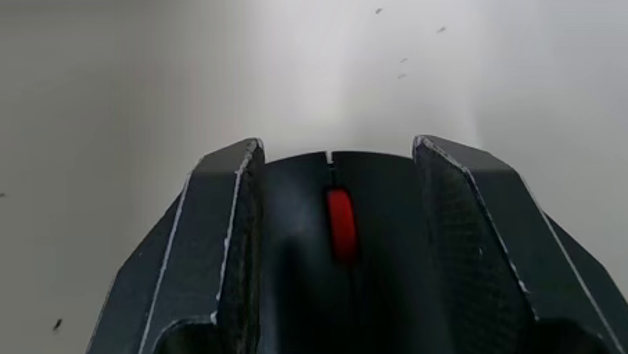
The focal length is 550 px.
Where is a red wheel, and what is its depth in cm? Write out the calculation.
Position in the image: (341, 222)
Endpoints: (337, 187), (348, 263)
Apparent size = √((348 − 337)² + (263 − 187)²) = 77 px
Real size ≈ 1.6 cm
Depth = focal length × real size ÷ apparent size = 550 × 1.6 ÷ 77 = 11.4 cm
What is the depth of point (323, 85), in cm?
14.9
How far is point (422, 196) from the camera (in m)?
0.115
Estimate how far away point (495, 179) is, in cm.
7.3
